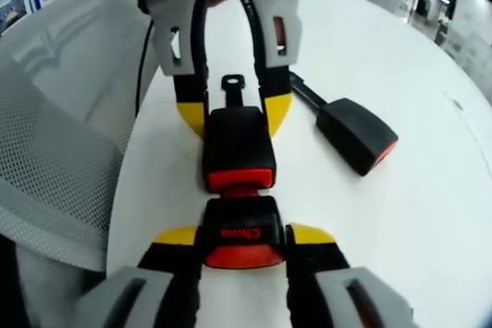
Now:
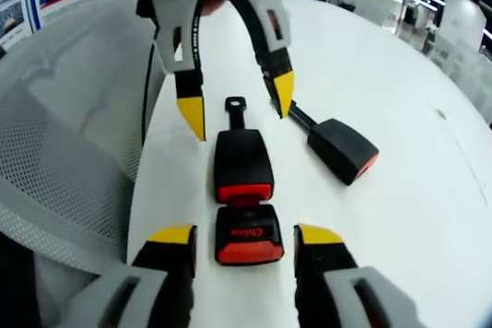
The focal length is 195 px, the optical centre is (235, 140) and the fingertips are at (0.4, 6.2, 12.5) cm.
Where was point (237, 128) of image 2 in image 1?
[234, 106]
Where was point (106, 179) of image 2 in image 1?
[101, 168]
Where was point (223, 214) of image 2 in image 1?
[213, 208]
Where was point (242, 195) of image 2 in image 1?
[238, 183]
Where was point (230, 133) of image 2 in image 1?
[226, 111]
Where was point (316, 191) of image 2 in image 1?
[325, 179]
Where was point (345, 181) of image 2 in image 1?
[359, 170]
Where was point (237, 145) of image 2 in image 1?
[233, 125]
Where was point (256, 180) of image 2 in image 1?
[255, 164]
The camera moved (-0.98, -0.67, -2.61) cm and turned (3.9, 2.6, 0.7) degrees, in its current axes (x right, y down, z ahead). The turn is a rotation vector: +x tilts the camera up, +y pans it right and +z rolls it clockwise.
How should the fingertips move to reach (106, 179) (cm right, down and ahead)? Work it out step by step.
Match in image 1: (101, 168)
Lens distortion: too large to triangulate
Estimated depth: about 17.4 cm
Right of the camera: about -14.0 cm
Down from the camera: about 4.2 cm
Offset = (right, down, depth) - fingertips = (-14.0, 4.2, 17.4) - (0.4, 6.2, 12.5) = (-14.4, -2.0, 4.9) cm
Would the fingertips close on that exact spot? no
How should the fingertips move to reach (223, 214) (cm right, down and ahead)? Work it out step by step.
Match in image 1: (213, 208)
Lens distortion: small
With the camera's turn undone = (213, 208) rotated by (-3.9, -2.6, -0.7) degrees = (204, 224)
Parallax in x = 204 - 223 = -19 px
Pixels from centre = 204 - 235 = -31 px
Depth = (focal length * move right - pixels from centre * move ahead) / parallax = (195 * (-0.98) - (-31) * (-2.61)) / (-19) = (-191.1 - 80.91) / (-19) = -272.01 / (-19) = 14.3 cm
Right of the camera: about -1.0 cm
Down from the camera: about 5.7 cm
Offset = (right, down, depth) - fingertips = (-1.0, 5.7, 14.3) - (0.4, 6.2, 12.5) = (-1.4, -0.5, 1.8) cm
Would the fingertips close on that exact spot? no
